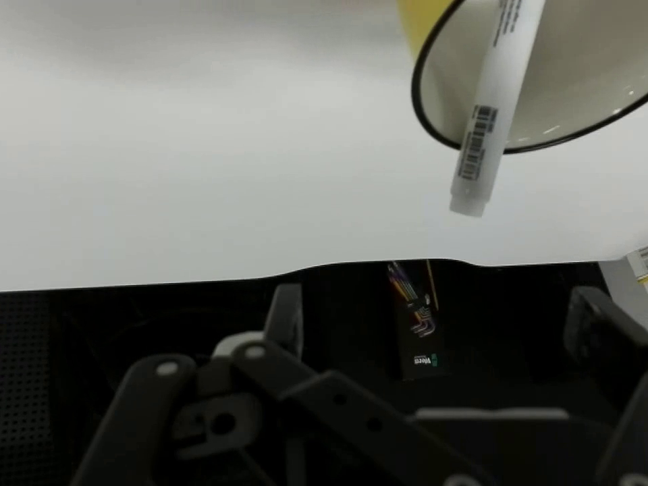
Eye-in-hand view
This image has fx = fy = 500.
* **less depth (point column 595, row 282 vs point column 431, row 244):** point column 431, row 244
* **distance to point column 467, row 82 minus distance to point column 213, row 376 (centimetres):** 6.2
* **point column 88, row 90 depth from viewpoint (centimetres):** 24.9
* **estimated depth of point column 396, row 80 (centimetres):** 26.9
* **point column 270, row 49 distance from lens (centimetres):** 23.9
